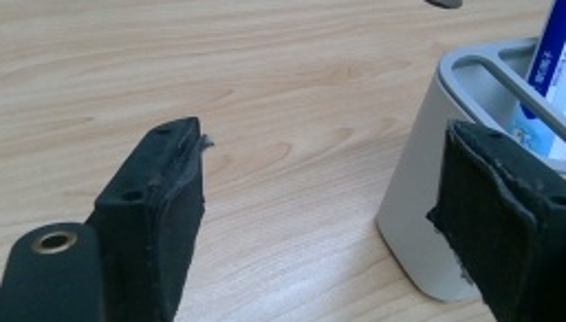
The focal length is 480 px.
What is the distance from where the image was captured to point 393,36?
17.11 inches

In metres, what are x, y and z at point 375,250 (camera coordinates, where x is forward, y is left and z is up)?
(0.278, -0.053, -0.051)

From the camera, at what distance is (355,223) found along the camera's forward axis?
288 mm

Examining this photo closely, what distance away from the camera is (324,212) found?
289 millimetres

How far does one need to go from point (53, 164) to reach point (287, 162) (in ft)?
0.466

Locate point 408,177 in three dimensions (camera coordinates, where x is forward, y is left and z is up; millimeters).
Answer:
(243, -63, -8)

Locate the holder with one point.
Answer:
(421, 204)

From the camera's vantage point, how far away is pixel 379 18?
0.453 metres

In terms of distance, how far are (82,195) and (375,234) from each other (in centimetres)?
17.0

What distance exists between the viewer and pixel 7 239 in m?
0.246

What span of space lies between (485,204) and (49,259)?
68mm

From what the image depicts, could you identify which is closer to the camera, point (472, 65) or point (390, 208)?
point (472, 65)

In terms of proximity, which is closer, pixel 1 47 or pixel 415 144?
pixel 415 144

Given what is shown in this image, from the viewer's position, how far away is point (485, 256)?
0.084 m

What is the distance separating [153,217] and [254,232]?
205mm

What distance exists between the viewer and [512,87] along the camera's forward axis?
0.211m

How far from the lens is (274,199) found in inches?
11.42

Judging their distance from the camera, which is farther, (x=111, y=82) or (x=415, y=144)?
(x=111, y=82)
